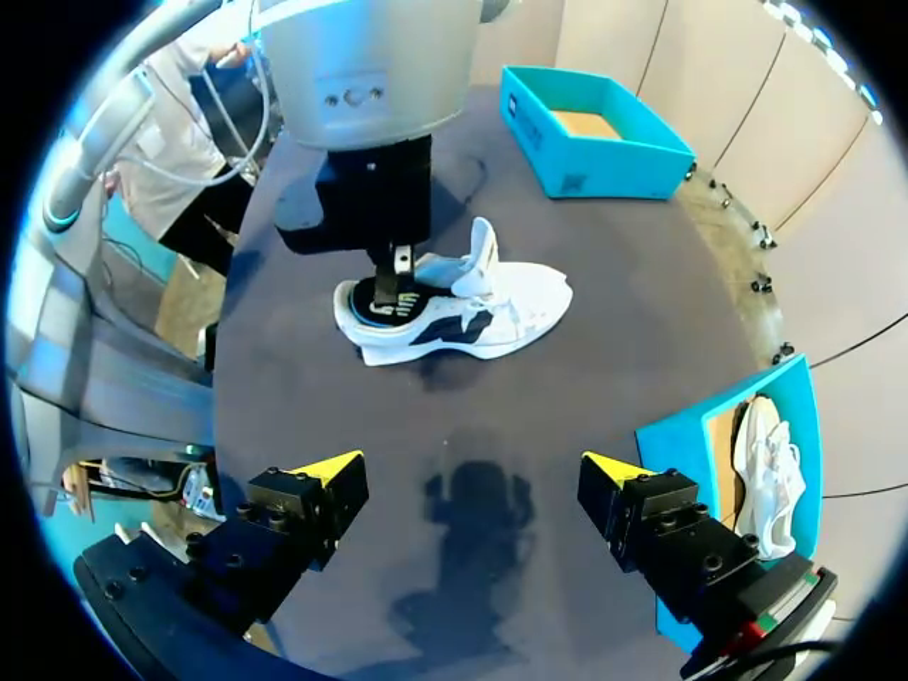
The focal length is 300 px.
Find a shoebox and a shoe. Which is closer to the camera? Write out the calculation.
Shoebox: at (593, 142), depth ~ 35.2 cm
Shoe: at (477, 305), depth ~ 31.8 cm
Comparison: 31.8 < 35.2
Closer: shoe
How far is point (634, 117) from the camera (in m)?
0.47
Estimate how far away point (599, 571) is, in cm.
29.3
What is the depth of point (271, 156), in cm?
56.9
